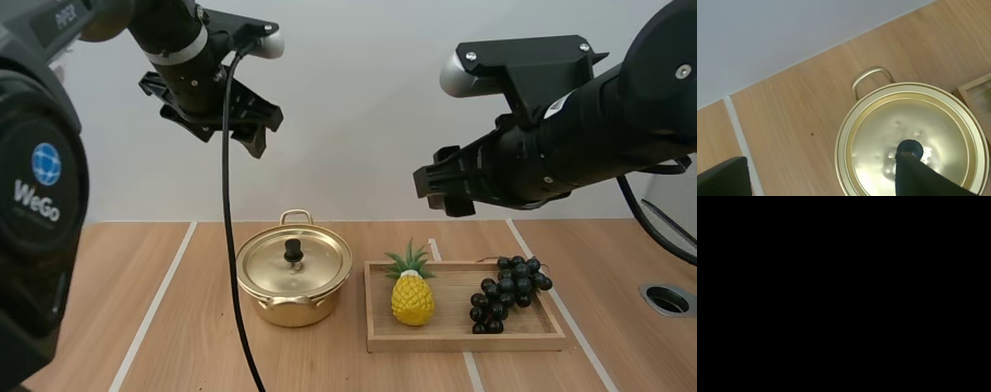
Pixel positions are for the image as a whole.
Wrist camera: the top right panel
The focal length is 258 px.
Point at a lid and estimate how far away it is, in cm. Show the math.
Pixel: (927, 123)
Endpoints: (842, 187), (974, 117)
Size in the image = √((974 − 842)² + (187 − 117)²) = 149 px
True size ≈ 16.9 cm
Depth = focal length × true size ÷ size in the image = 258 × 16.9 ÷ 149 = 29.3 cm
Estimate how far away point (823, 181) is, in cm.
36.1
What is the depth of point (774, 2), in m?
0.28
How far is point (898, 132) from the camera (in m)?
0.29
